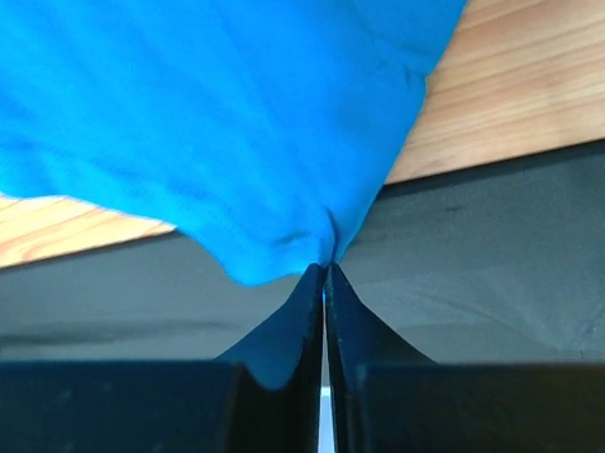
> Find the distance between pixel column 60, row 71 and the camera.
It's roughly 12.1 cm from the lens.
> Report the depth value at pixel column 109, row 20.
The camera is 10.5 cm from pixel column 109, row 20.
> How far away does pixel column 484, row 215 sit from the point where this was shot?
Roughly 12.2 cm.
